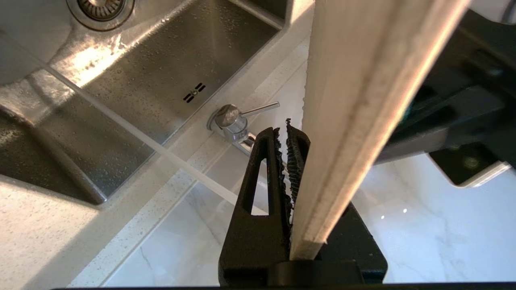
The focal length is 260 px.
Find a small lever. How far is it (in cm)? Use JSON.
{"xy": [271, 106], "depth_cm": 43.7}
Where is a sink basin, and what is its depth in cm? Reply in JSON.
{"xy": [153, 65], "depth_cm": 50.9}
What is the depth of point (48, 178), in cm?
38.9
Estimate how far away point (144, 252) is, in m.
0.476
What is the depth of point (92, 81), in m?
0.485
